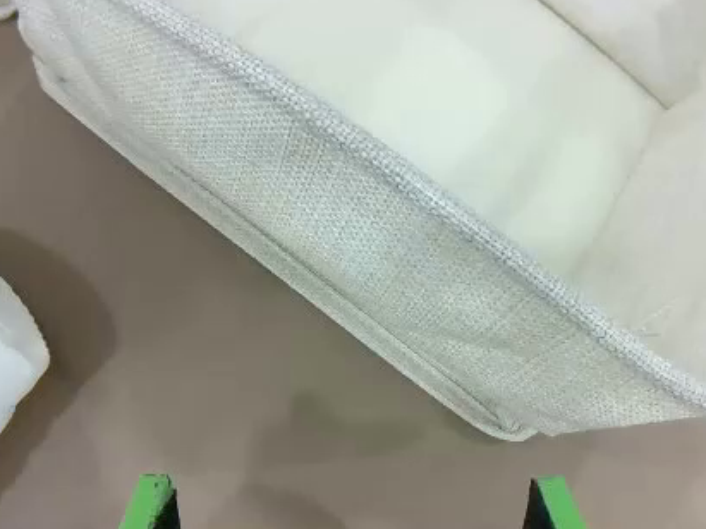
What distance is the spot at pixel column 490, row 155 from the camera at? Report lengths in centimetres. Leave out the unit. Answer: 27.9
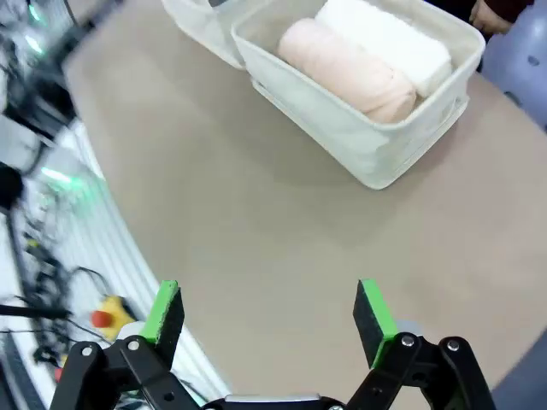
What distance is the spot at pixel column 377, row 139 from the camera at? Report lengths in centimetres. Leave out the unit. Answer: 28.9
